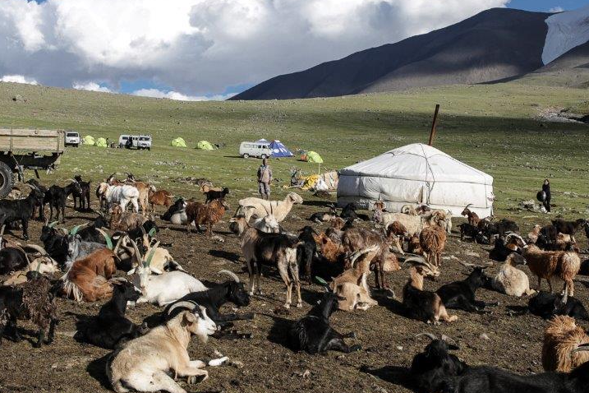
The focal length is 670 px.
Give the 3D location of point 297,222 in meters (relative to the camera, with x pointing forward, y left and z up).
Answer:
(25.22, -0.12, -0.96)

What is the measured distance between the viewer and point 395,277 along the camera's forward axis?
56.3 feet

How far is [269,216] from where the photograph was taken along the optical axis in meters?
20.0

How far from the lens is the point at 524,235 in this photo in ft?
87.9

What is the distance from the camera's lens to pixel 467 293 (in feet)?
46.9

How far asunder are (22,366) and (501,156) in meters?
65.6

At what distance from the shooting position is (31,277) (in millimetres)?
10451

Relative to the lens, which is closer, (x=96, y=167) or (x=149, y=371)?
(x=149, y=371)

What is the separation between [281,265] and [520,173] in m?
45.3

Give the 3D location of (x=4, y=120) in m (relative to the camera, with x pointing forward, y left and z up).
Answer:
(78.20, 33.99, 8.91)

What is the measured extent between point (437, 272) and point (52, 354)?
9.90 metres

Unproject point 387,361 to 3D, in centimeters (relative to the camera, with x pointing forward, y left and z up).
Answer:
(1062, -145, -257)

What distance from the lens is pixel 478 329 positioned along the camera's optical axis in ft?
42.9

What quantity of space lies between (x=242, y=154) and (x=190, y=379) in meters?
51.7

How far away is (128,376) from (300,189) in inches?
1246

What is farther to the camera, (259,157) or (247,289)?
(259,157)

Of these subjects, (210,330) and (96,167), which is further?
(96,167)

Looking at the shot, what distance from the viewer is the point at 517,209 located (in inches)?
1382

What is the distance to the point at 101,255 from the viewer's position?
13593 mm

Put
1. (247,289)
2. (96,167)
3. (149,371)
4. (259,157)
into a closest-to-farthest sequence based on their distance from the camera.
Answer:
(149,371) < (247,289) < (96,167) < (259,157)

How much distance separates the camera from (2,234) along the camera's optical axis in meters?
17.1

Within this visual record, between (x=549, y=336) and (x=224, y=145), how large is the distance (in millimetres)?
62598

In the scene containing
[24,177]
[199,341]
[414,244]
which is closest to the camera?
[199,341]
